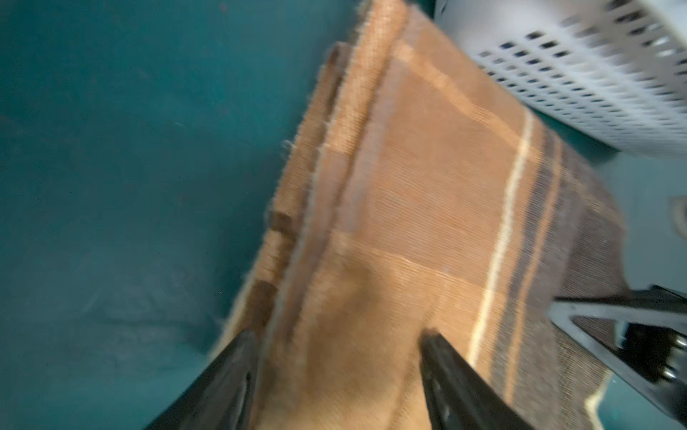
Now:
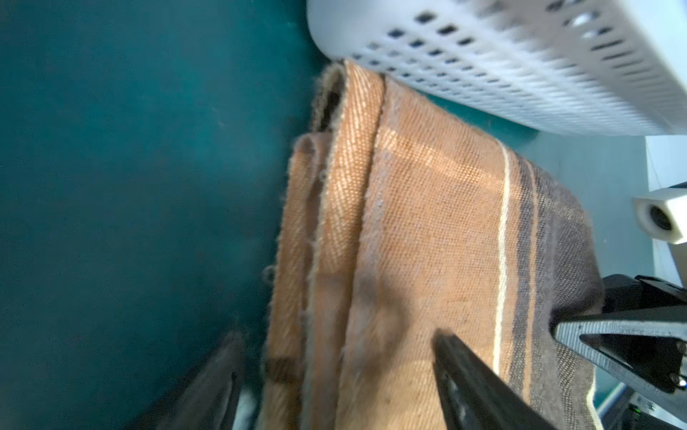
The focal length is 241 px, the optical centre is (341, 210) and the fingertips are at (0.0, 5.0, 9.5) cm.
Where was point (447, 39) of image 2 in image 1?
[546, 51]
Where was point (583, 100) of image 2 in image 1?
[662, 114]
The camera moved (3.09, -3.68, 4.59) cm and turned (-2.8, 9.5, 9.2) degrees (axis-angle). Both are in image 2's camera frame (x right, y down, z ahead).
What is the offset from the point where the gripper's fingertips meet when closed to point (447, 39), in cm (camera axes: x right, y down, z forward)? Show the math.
Match in image 1: (546, 51)
Lens distortion: small, but non-square pixels can throw off triangulation
Depth ≈ 8.8 cm
Right of the camera ≈ 3.9 cm
Down from the camera ≈ -5.8 cm
Offset = (right, down, depth) − fingertips = (3.9, -5.8, 8.8) − (0.0, 5.0, 9.5) = (3.9, -10.8, -0.7) cm
Between the fingers? no
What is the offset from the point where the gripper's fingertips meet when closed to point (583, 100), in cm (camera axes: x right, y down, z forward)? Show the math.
Match in image 1: (662, 114)
Lens distortion: small, but non-square pixels can throw off triangulation
Depth ≈ 13.7 cm
Right of the camera ≈ 13.9 cm
Down from the camera ≈ -5.9 cm
Offset = (right, down, depth) − fingertips = (13.9, -5.9, 13.7) − (0.0, 5.0, 9.5) = (13.9, -10.9, 4.2) cm
Between the fingers? no
